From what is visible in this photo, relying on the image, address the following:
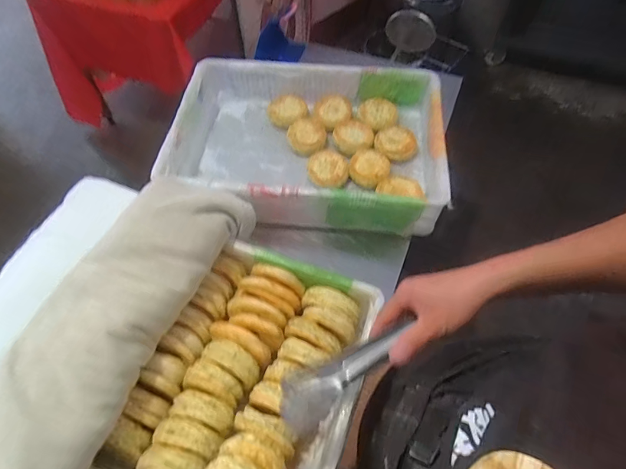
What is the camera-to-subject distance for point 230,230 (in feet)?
2.325

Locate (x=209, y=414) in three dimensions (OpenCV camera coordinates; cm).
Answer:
(-15.4, 26.8, 58.4)

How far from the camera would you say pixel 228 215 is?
69.4 cm

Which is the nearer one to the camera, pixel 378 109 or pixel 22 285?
pixel 22 285

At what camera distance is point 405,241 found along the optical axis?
33.91 inches

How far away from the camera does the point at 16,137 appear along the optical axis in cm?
229.8

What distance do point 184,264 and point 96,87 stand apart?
182.6 centimetres

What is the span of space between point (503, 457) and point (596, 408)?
3.30 inches

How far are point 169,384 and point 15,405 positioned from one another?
198mm

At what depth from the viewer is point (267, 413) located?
0.583 metres

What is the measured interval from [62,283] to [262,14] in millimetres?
1148

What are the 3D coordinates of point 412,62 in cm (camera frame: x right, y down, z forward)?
(49.9, -85.8, 196.0)

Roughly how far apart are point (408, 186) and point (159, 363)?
24.11 inches

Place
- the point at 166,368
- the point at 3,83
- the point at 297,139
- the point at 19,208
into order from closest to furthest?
the point at 166,368
the point at 297,139
the point at 19,208
the point at 3,83

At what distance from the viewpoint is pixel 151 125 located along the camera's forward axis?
2254 millimetres

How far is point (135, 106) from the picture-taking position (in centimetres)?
214.7

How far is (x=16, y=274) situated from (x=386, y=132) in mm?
800

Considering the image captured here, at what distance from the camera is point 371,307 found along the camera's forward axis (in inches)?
25.66

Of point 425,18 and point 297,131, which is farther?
point 425,18

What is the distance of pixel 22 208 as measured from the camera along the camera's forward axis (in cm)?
196.3

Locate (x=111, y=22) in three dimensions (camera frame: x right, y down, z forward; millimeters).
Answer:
(-800, -842, 1561)

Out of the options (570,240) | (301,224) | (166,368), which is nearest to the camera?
(570,240)

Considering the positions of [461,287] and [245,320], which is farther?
[245,320]
